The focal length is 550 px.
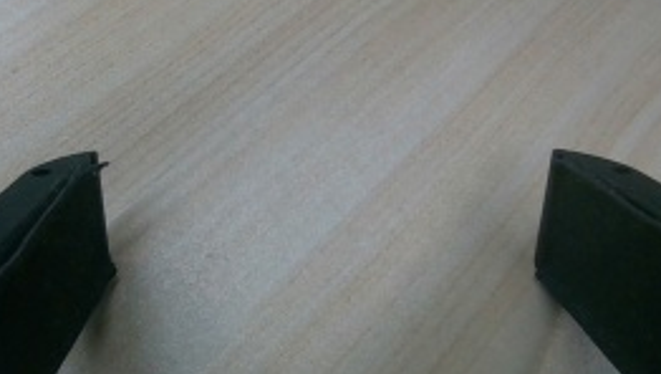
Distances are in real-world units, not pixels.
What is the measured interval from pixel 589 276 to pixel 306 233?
0.049 m

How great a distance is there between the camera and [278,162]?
0.114m

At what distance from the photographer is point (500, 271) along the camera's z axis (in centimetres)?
10.9

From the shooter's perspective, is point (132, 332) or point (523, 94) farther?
point (523, 94)

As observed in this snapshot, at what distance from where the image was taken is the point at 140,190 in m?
0.108

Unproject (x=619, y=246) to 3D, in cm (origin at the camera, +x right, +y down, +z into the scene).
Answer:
(3.9, 0.8, 7.9)

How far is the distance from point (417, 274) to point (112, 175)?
6.4 cm

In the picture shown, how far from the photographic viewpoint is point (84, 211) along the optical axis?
0.253 ft

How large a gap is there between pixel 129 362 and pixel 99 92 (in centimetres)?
5.8

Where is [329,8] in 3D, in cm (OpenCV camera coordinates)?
(0.0, -4.4, 13.2)

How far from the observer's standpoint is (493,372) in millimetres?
102

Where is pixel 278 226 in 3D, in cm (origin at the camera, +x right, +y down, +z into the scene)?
(-1.0, 0.8, 10.8)

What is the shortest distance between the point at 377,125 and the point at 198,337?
5.7 cm

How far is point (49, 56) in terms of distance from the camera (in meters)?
0.119

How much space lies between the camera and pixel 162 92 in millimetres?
118

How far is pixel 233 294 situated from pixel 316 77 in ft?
0.170

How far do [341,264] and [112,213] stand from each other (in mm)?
46

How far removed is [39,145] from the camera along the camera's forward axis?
0.360ft

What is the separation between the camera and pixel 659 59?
0.135m
